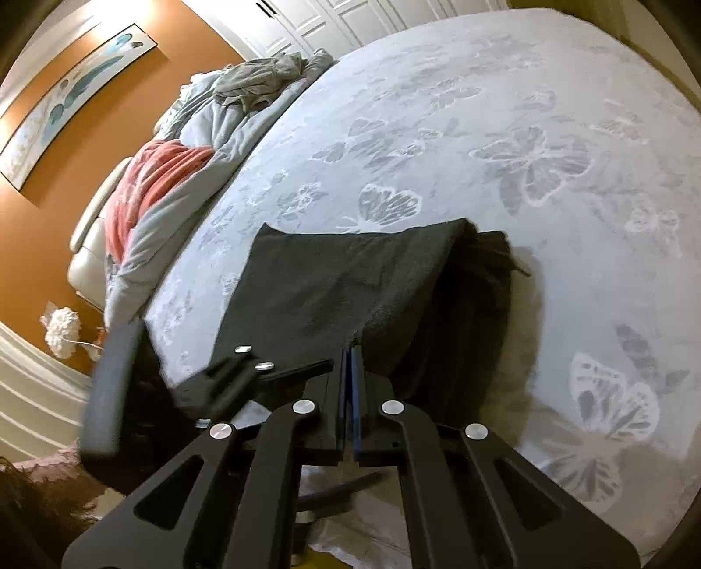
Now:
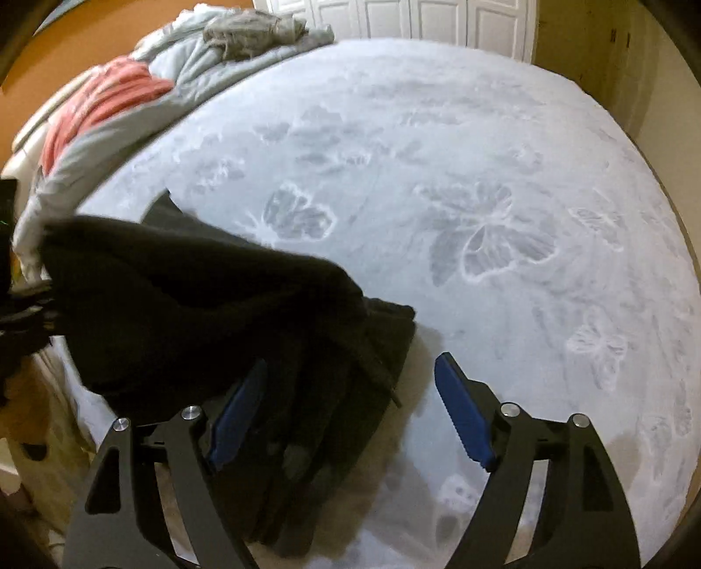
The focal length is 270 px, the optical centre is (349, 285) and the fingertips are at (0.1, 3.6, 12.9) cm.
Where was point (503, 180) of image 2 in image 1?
[531, 123]
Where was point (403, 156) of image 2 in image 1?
[449, 134]
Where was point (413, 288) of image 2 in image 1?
[498, 223]
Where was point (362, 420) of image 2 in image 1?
[493, 334]
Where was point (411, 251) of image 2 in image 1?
[485, 199]
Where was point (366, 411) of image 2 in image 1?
[493, 325]
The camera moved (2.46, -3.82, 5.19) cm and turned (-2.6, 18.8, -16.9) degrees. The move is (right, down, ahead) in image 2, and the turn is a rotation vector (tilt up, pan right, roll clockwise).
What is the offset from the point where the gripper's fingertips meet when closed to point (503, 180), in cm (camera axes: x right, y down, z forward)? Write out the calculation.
In image 1: (531, 123)
Lens distortion: too large to triangulate
Depth by eye ≈ 25.4 cm
Right of the camera ≈ 17.5 cm
Down from the camera ≈ -11.9 cm
Offset = (right, down, depth) - fingertips = (17.5, -11.9, 25.4) - (0.1, 3.6, 12.9) = (17.4, -15.5, 12.5) cm
Between the fingers? no
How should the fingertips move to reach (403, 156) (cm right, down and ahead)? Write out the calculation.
In image 1: (449, 134)
Lens distortion: too large to triangulate
Depth by eye ≈ 29.2 cm
Right of the camera ≈ 6.4 cm
Down from the camera ≈ -15.4 cm
Offset = (right, down, depth) - fingertips = (6.4, -15.4, 29.2) - (0.1, 3.6, 12.9) = (6.3, -19.0, 16.3) cm
Between the fingers? no
